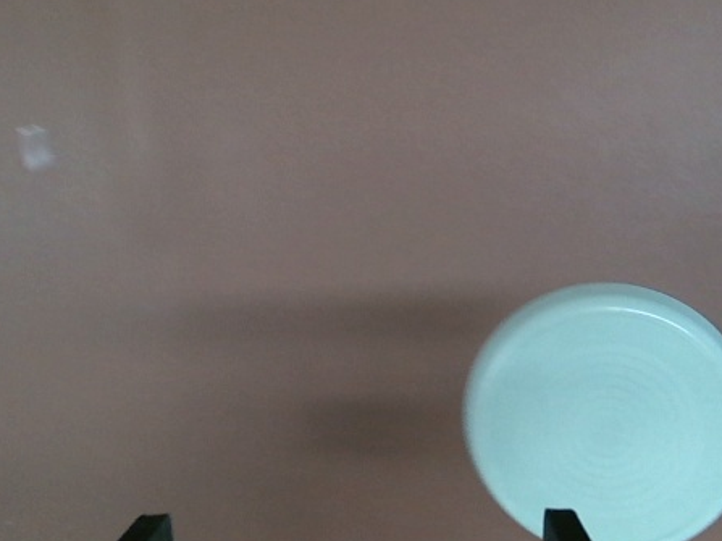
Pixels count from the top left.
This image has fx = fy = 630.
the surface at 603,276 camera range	15 inches
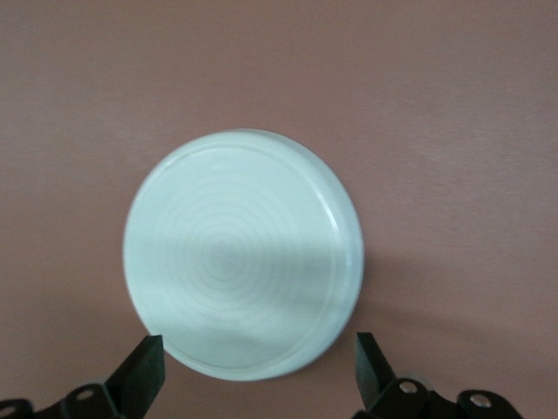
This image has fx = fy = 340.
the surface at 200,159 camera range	9 inches
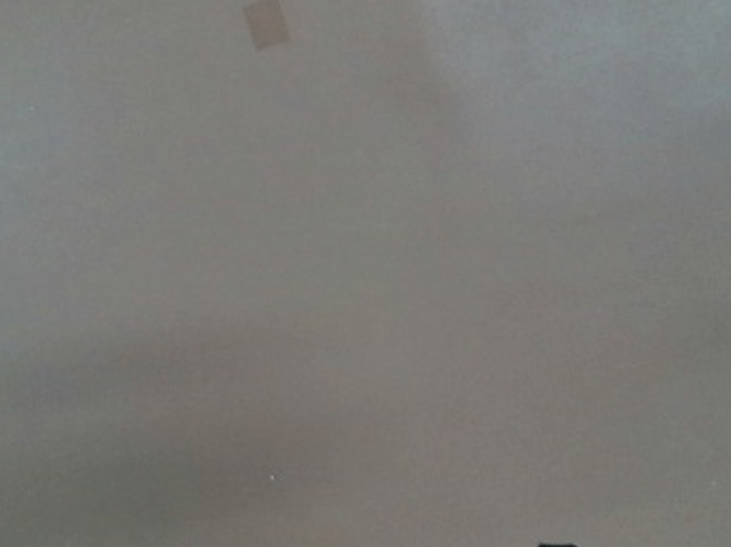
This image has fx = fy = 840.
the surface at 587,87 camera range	21 inches
